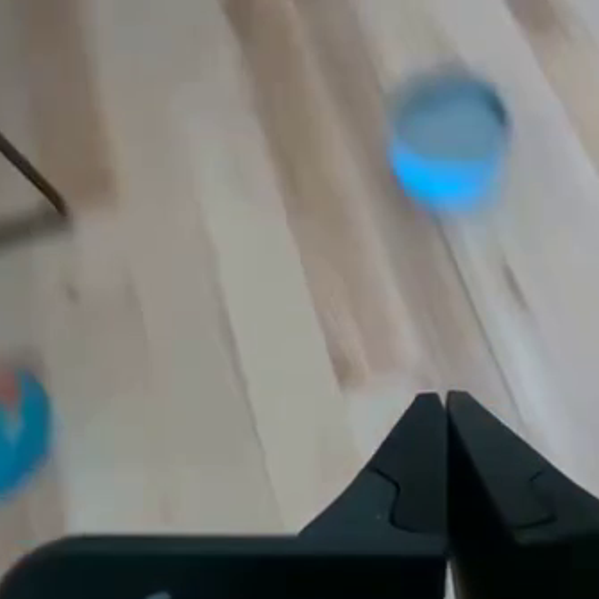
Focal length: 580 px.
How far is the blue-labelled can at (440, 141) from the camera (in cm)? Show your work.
Actual size: about 6.4 cm
Opposite edges: (390, 141), (506, 141)
Size in the image = 506 - 390 = 116 px
Distance from the camera = focal length * actual size / size in the image = 580 * 6.4 / 116 = 32.0 cm
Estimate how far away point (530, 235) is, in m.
0.33
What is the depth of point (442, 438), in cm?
8.3
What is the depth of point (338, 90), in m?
0.38
